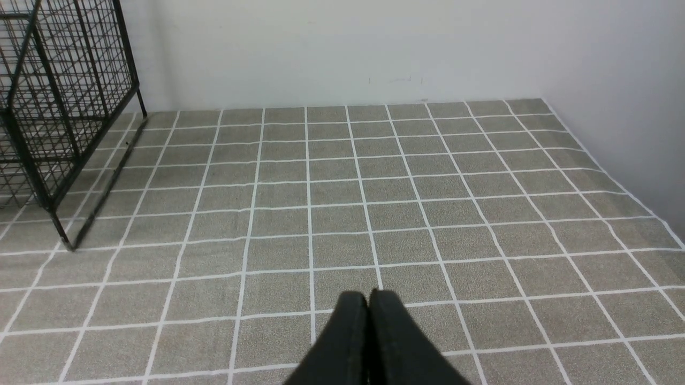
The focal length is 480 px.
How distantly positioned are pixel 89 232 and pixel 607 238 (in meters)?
0.421

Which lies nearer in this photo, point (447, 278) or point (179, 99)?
point (447, 278)

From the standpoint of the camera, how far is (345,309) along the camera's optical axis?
11.2 cm

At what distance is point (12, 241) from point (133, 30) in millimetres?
249

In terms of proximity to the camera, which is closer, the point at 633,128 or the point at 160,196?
the point at 160,196

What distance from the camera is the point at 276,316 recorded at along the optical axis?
1.085 ft

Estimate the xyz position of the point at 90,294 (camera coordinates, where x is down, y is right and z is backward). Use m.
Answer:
(0.068, -0.178, -0.343)

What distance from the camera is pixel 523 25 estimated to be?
1.783ft

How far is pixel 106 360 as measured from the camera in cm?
30.2

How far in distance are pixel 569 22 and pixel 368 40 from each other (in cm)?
22.5

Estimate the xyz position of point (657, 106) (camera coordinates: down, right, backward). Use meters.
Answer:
(-0.113, 0.391, -0.605)

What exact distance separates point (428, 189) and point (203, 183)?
0.209 m

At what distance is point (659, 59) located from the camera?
1.870 ft

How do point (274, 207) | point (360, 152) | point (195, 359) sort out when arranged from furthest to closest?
point (360, 152) → point (274, 207) → point (195, 359)

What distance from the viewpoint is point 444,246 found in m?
0.388

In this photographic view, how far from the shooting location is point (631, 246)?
15.45 inches

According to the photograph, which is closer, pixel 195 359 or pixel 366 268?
pixel 195 359

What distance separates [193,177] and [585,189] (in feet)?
1.197

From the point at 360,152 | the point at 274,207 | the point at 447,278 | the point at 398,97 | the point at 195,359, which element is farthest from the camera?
the point at 398,97

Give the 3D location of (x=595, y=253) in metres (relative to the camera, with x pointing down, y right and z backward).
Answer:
(0.044, 0.200, -0.385)

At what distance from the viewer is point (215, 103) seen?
56.9 centimetres

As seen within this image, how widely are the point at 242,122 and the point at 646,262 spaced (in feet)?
1.338

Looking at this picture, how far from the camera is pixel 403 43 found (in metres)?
0.544
